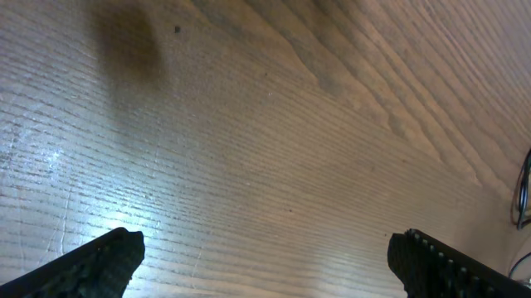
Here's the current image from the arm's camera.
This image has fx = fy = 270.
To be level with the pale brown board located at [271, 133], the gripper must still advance 10.1 cm.
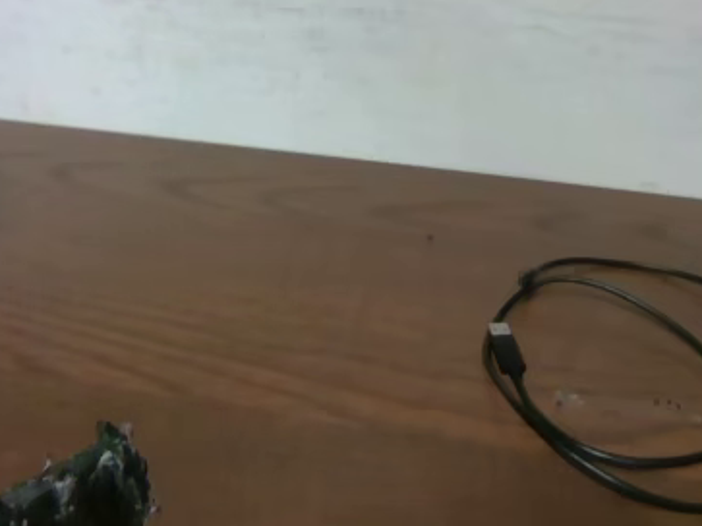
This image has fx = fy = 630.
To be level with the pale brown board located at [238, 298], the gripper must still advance 29.3 cm.
